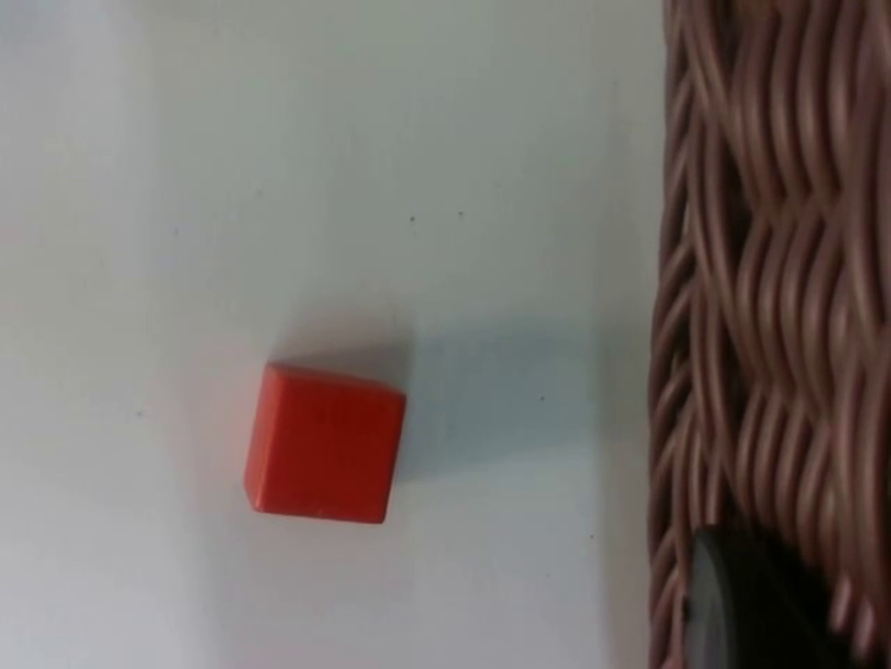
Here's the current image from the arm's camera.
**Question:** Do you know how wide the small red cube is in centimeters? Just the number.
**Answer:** 3.2

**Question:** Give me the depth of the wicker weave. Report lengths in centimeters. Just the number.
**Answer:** 13.6

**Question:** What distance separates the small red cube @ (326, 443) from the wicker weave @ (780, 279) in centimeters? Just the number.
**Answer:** 10.0

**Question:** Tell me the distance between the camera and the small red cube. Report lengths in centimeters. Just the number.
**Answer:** 18.7

